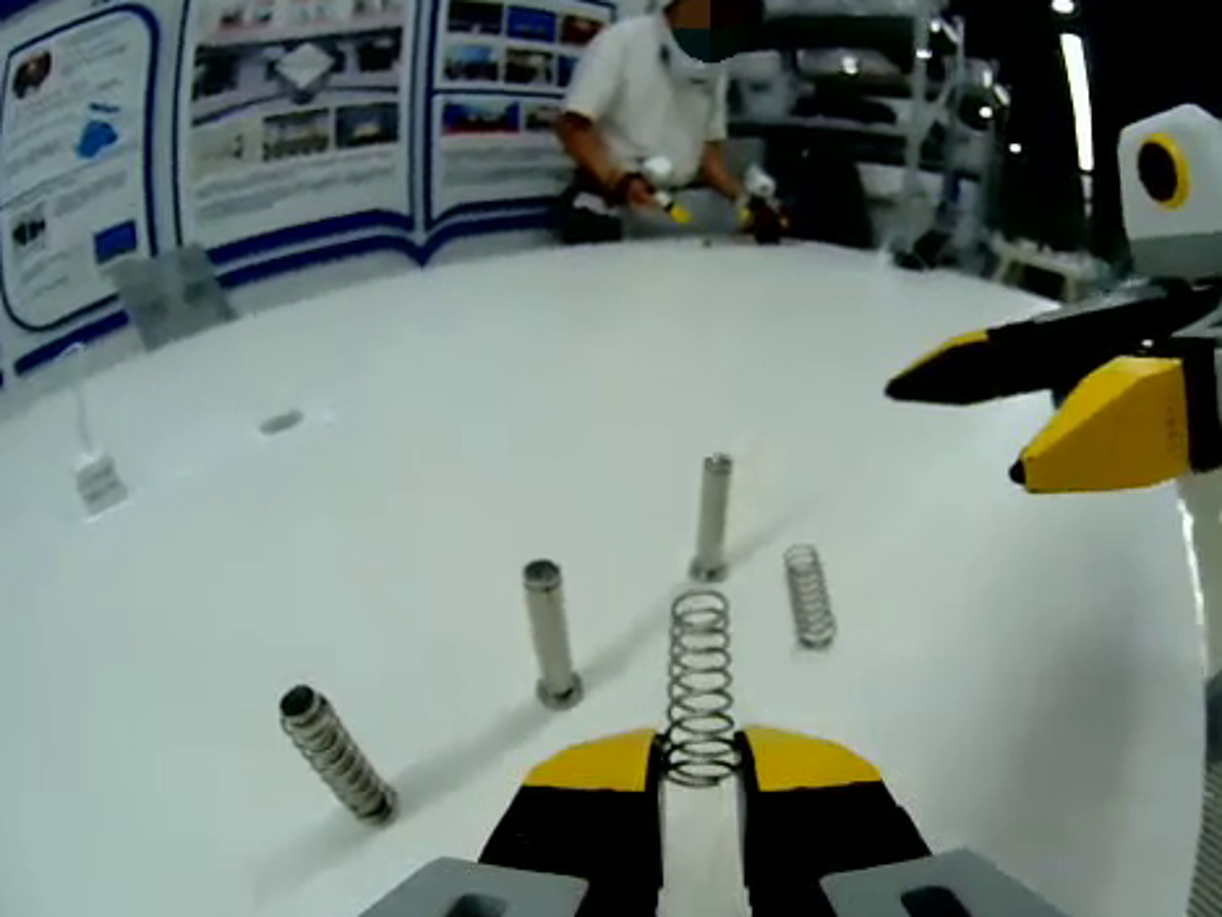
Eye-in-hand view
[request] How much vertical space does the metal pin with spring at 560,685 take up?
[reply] 5.7 centimeters
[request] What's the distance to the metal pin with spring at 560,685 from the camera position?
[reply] 17.8 centimeters
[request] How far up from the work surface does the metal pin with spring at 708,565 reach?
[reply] 5.7 centimeters
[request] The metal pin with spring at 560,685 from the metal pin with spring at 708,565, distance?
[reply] 9.0 centimeters
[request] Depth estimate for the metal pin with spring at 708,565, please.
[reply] 24.3 centimeters
